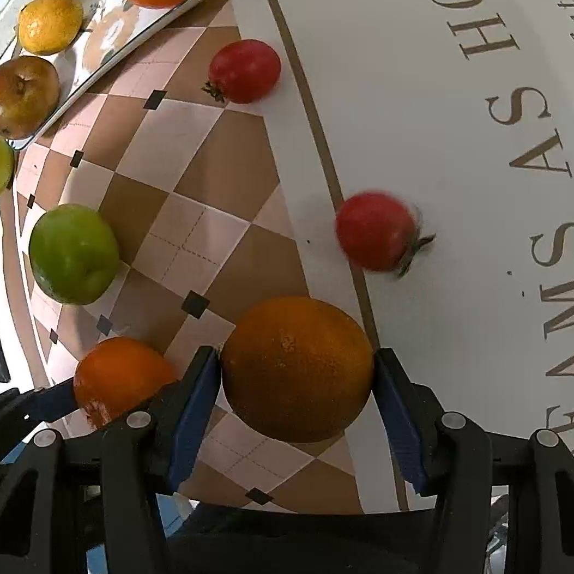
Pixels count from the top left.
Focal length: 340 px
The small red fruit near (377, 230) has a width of 3.5 cm.
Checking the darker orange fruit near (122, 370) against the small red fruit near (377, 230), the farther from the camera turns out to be the darker orange fruit.
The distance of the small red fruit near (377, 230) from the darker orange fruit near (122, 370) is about 13.1 cm.
